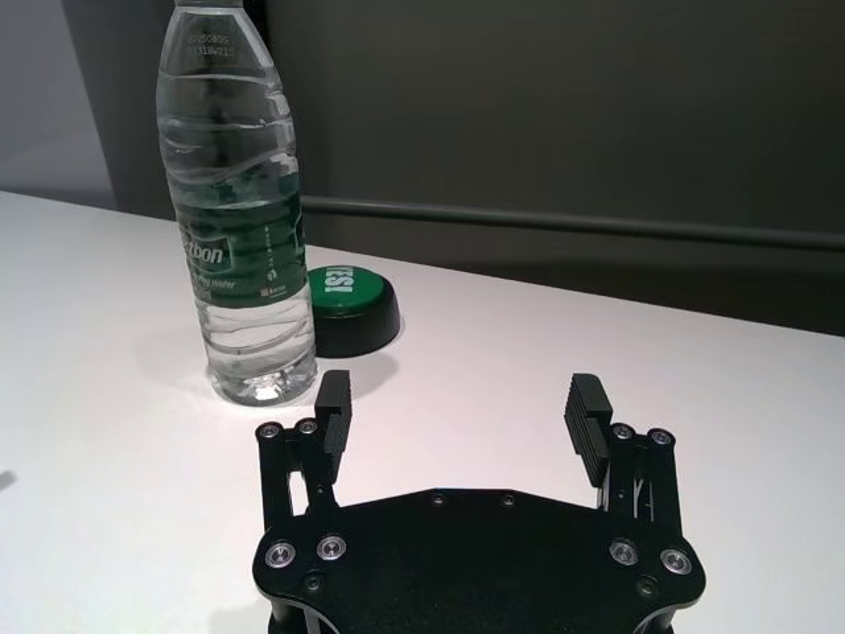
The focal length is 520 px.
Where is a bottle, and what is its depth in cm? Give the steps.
Position in the image: (221, 105)
Edges: (174, 208), (299, 193)
Apparent size = √((299 − 174)² + (208 − 193)²) = 126 px
Actual size ≈ 5.9 cm
Distance from the camera = focal length × actual size / apparent size = 520 × 5.9 / 126 = 24.3 cm
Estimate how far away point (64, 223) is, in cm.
54.7
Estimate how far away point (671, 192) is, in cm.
85.9
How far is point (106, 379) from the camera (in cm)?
32.3
